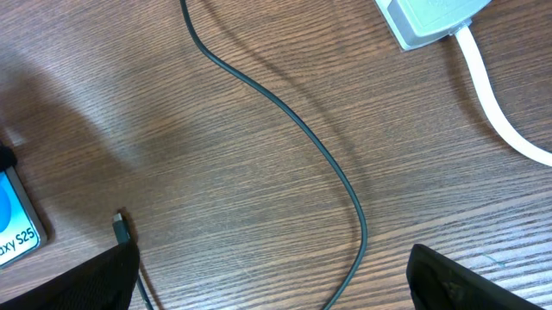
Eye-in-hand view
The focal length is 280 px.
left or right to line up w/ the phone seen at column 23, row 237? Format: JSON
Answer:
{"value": "left"}
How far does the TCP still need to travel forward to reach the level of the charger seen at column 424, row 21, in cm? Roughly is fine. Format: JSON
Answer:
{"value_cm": 11}
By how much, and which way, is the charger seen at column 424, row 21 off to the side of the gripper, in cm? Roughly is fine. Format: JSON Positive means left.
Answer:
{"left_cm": -9}
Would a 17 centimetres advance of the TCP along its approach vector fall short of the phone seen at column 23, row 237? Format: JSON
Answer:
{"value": false}
